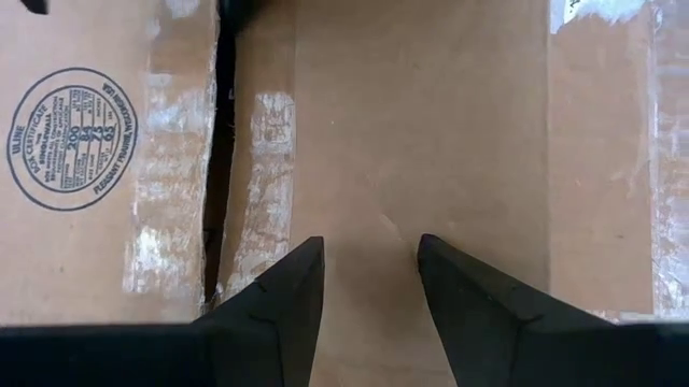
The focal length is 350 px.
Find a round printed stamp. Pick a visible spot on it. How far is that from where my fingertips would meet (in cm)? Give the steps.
Where the fingertips would meet: pixel (377, 252), depth ~ 10.9 cm
Round printed stamp: pixel (75, 124), depth ~ 13.4 cm
Forward = object depth - fingertip depth = 13.4 - 10.9 = 2.5 cm
Right of the fingertips ~ -11.4 cm
Down from the fingertips ~ -4.5 cm
Total distance = sqrt(forward**2 + right**2 + down**2) = sqrt(2.5**2 + (-11.4)**2 + (-4.5)**2) = 12.5 cm
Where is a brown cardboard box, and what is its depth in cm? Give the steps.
Pixel: (446, 117)
Edges: (230, 192), (662, 192)
Size in pixels = 662 - 230 = 432 px
Actual size ~ 14.3 cm
Distance from the camera = focal length * actual size / size in pixels = 350 * 14.3 / 432 = 11.6 cm
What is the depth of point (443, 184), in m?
0.12
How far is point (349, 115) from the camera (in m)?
0.12
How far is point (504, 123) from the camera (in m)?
0.12
